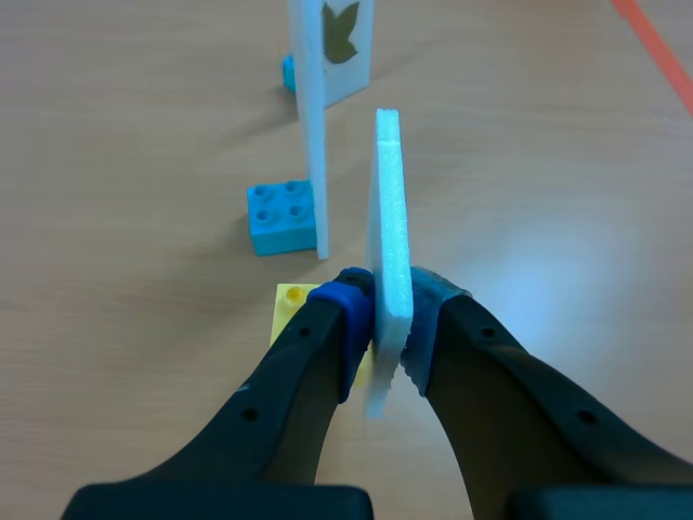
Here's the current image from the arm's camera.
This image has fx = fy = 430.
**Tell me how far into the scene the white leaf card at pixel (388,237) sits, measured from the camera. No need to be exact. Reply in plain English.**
Maybe 10 cm.

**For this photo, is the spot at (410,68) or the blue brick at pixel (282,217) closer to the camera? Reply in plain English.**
The blue brick at pixel (282,217) is closer.

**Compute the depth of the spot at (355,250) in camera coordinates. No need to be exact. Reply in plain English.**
22 cm.

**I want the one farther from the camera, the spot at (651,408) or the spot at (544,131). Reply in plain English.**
Probably the spot at (544,131).

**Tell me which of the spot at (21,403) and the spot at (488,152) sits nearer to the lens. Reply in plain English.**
The spot at (21,403) is the nearer one.

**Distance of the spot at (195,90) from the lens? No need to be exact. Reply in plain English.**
28 cm or so.

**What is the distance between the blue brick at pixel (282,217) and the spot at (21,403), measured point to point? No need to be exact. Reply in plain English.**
They're about 14 cm apart.

